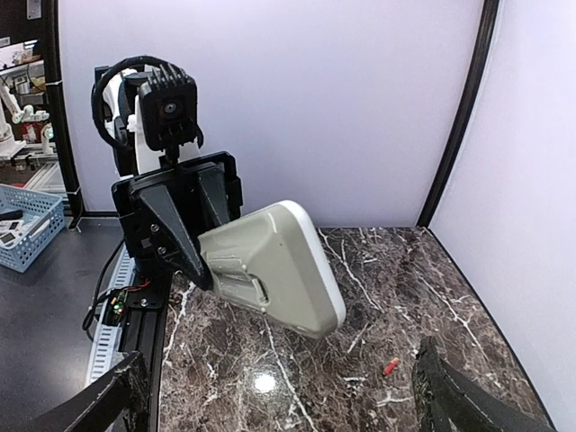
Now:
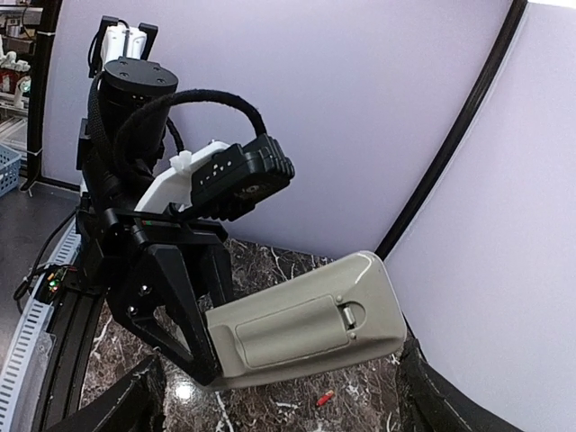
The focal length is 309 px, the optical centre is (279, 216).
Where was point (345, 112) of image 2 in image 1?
[358, 81]
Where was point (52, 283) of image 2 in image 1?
[116, 306]
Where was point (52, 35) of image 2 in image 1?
[60, 83]
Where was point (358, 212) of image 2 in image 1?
[396, 176]
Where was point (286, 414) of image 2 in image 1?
[355, 387]
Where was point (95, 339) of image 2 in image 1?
[165, 349]
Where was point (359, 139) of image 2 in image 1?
[379, 104]
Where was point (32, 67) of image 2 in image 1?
[51, 113]
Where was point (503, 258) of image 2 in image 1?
[546, 195]
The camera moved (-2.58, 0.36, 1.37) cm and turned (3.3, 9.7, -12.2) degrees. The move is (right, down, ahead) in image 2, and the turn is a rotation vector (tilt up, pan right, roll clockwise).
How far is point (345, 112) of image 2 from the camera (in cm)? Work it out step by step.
In image 1: (358, 81)
Lens distortion: too large to triangulate
Estimated depth ~ 67.8 cm
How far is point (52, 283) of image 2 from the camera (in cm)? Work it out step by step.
In image 1: (116, 306)
Lens distortion: too large to triangulate
Estimated depth ~ 42.8 cm
